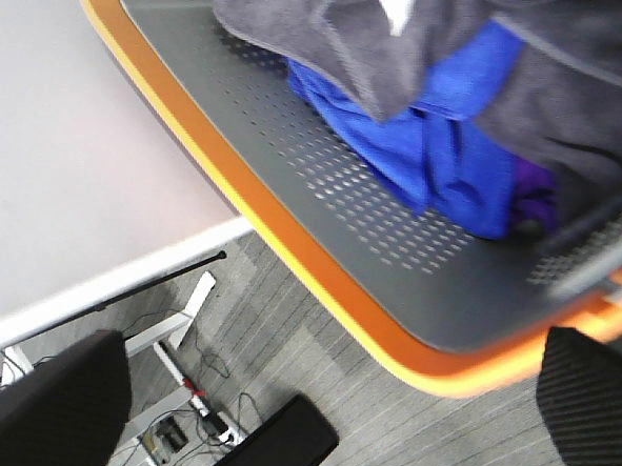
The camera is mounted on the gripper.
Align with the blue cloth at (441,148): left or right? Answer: The blue cloth at (441,148) lies to the gripper's right.
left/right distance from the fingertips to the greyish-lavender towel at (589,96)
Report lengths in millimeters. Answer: The side-to-side move that centers the gripper on the greyish-lavender towel at (589,96) is 150 mm to the right.
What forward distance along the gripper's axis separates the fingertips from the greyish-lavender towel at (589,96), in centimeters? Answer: The forward distance from the fingertips along the gripper's axis to the greyish-lavender towel at (589,96) is 20.6 cm.
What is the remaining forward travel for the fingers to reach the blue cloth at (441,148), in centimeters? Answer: The forward offset of the blue cloth at (441,148) from the gripper's fingertips along the tool axis is 26.8 cm.
